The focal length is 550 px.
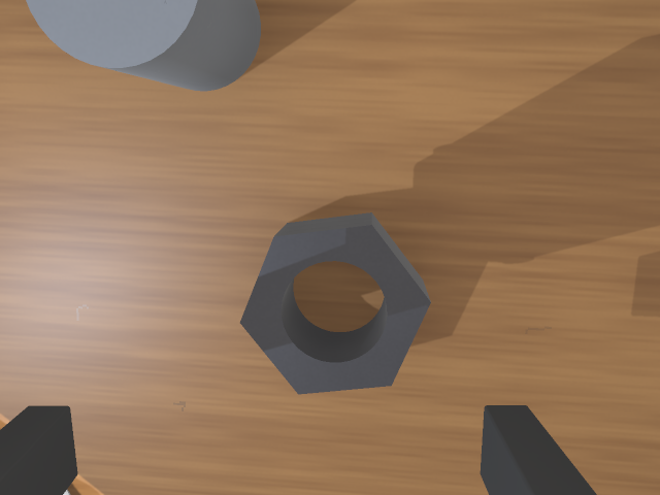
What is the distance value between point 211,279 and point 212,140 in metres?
0.037

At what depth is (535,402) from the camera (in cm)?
15.0

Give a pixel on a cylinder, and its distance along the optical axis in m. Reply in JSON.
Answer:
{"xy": [157, 37], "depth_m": 0.090}

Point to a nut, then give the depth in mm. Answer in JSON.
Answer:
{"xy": [315, 345], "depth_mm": 137}

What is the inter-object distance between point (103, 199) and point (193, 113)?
3.4 cm

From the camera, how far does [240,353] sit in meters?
0.153

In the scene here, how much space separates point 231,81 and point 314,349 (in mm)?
69

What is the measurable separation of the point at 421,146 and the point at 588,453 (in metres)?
0.095

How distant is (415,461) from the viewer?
6.13 inches

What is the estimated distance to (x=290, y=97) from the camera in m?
0.138

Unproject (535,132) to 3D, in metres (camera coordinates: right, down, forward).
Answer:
(0.050, -0.028, 0.136)

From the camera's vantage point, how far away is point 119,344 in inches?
6.11

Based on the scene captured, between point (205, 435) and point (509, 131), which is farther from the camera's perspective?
point (205, 435)

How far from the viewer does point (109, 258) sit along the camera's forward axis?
15.0 cm

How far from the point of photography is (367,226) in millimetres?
123

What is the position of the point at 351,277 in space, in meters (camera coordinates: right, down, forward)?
(0.006, 0.008, 0.147)

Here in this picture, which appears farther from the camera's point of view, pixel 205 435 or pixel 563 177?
pixel 205 435

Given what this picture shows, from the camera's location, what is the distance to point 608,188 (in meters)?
0.137
